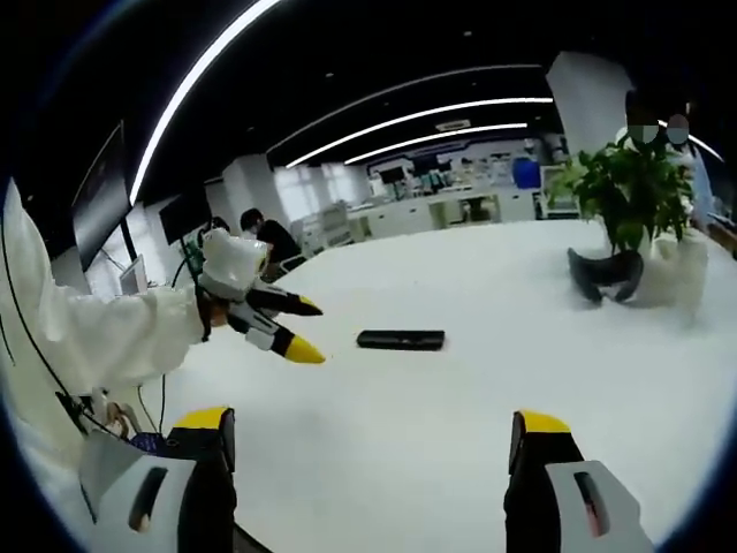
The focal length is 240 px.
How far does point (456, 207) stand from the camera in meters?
2.78

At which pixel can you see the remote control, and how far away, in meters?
(401,340), 0.379 meters

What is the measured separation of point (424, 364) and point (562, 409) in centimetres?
20.3

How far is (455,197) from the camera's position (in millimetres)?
2257

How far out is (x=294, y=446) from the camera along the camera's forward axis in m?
0.25

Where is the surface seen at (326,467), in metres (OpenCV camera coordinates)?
(-0.048, 0.190, 0.215)

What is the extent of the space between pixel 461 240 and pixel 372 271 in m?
0.35

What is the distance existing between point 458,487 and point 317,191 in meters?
4.71

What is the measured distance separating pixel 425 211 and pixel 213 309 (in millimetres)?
2450

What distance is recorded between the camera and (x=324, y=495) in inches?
7.14

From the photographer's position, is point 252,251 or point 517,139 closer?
point 252,251

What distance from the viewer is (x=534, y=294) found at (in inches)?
15.46

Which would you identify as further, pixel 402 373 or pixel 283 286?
pixel 283 286

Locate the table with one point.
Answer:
(484,391)

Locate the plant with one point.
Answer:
(629, 191)

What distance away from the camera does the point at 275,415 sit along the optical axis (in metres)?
0.31

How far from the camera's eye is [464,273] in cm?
56.5

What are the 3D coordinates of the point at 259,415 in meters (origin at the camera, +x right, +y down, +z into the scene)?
(-0.169, 0.184, 0.311)

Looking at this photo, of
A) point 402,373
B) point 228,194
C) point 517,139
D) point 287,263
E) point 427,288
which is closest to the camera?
point 402,373

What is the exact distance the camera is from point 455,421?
231 millimetres
